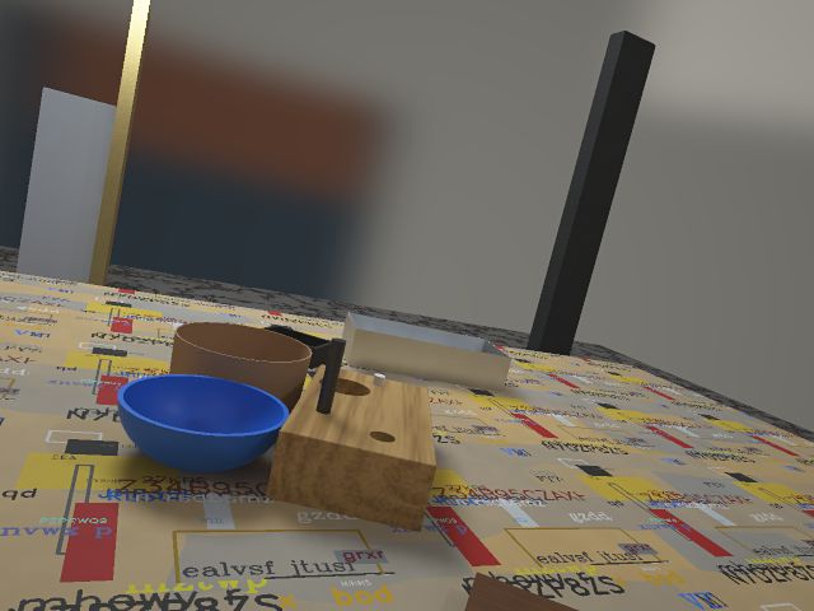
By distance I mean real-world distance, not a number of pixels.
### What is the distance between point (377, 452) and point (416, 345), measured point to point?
About 13.1 inches.

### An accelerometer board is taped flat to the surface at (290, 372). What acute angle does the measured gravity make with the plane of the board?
About 2 deg.

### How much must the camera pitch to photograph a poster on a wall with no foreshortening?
About 8 deg.

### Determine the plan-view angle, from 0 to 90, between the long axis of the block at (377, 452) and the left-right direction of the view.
About 90 deg.

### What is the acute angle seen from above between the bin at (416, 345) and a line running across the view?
About 12 deg.

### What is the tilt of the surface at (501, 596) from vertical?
About 90 deg.

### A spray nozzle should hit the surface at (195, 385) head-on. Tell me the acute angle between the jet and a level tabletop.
About 12 deg.

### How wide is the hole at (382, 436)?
About 0.6 inches.

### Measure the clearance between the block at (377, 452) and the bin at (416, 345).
About 6.5 inches.

